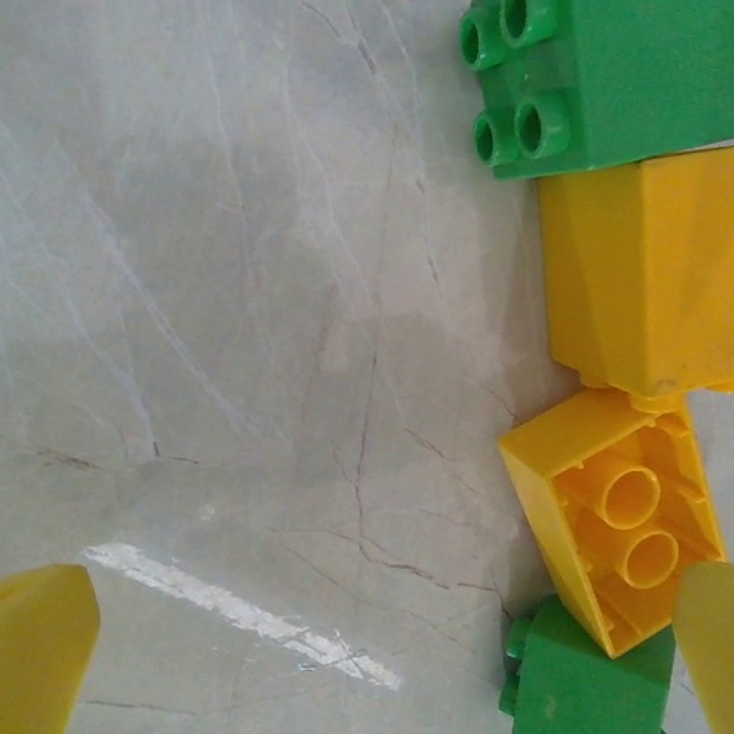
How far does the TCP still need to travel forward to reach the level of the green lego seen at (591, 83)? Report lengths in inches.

0.9

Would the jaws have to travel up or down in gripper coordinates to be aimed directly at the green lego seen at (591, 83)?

up

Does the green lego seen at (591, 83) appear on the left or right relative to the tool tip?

right

